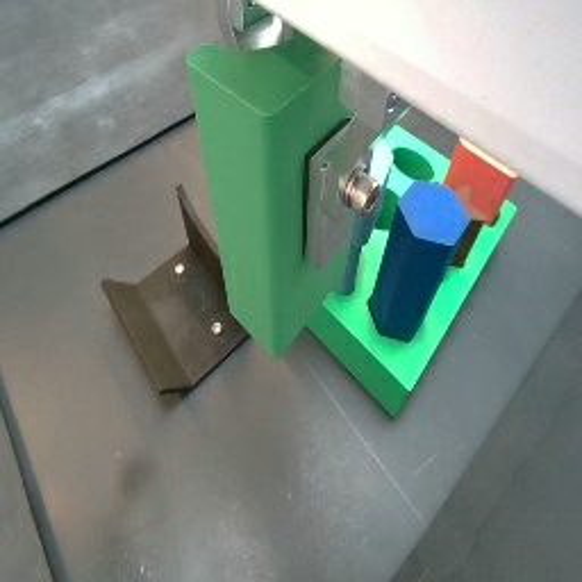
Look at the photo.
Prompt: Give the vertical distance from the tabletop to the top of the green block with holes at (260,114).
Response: 27 centimetres

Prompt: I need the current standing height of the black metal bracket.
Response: 5 centimetres

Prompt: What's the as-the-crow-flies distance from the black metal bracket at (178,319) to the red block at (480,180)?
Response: 33 centimetres

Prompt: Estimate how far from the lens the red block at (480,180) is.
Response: 37 centimetres

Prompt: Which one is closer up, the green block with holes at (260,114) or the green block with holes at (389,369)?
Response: the green block with holes at (260,114)

